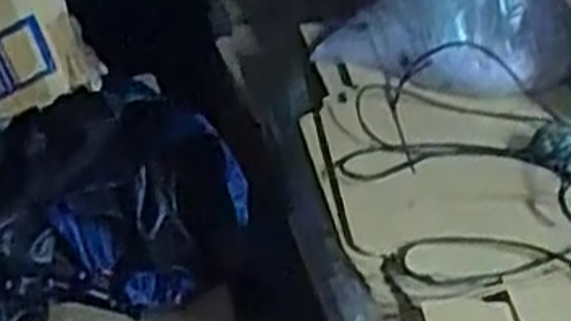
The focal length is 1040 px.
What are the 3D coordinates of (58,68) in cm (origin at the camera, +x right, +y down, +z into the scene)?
(-10.6, -4.3, 48.1)

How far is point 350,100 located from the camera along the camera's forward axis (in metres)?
0.568

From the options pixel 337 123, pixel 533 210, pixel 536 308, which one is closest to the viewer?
pixel 536 308

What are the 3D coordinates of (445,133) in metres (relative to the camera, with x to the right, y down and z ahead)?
(0.084, -0.014, 0.546)

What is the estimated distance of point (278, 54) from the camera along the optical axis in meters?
0.690

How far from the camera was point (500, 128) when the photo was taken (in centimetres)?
55.2

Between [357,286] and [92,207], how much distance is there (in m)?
0.160

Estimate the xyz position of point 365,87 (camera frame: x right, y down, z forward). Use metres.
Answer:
(0.044, -0.040, 0.577)

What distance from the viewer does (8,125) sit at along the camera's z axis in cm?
50.8

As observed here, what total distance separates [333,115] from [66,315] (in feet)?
0.586

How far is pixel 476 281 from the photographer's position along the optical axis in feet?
1.511

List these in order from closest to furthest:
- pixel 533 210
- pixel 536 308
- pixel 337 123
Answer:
pixel 536 308 → pixel 533 210 → pixel 337 123

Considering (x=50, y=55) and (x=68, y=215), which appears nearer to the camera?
(x=50, y=55)

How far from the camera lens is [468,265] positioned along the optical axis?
0.467m

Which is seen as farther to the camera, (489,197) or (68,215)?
(68,215)

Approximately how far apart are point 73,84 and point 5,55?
43mm

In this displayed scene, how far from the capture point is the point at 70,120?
51.3 centimetres

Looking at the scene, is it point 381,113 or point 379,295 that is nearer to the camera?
point 379,295

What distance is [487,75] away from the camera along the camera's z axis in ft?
1.860

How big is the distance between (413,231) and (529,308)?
0.064 meters

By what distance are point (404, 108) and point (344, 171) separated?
2.54 inches

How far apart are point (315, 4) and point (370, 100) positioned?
0.641 ft

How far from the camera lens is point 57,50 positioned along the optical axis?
471 millimetres
